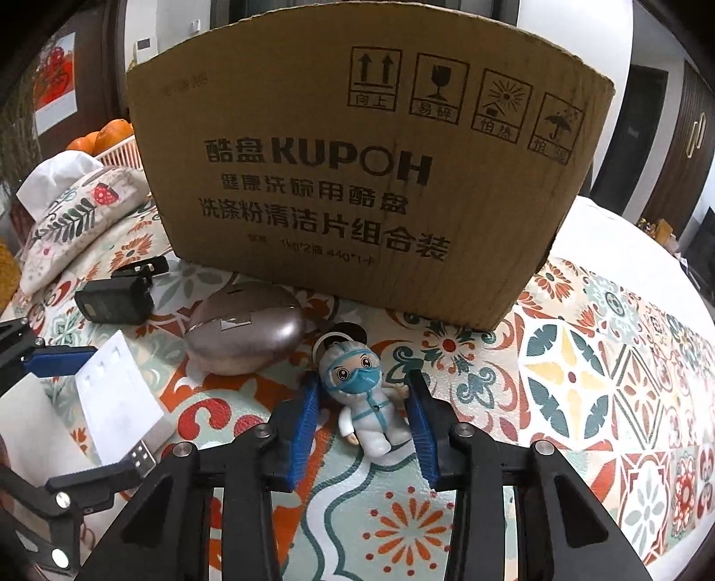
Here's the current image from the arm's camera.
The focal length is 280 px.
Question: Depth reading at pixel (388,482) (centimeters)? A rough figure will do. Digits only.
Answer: 10

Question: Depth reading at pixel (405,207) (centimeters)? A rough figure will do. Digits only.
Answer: 10

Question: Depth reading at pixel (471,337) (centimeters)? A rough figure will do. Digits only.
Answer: 15

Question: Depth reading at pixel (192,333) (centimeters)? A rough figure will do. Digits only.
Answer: 11

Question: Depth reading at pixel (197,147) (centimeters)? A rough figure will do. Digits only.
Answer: 10

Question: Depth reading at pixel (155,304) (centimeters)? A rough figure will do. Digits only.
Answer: 15

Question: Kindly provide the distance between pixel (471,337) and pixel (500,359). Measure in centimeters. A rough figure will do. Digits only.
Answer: 2

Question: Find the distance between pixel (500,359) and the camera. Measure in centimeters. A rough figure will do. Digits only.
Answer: 14

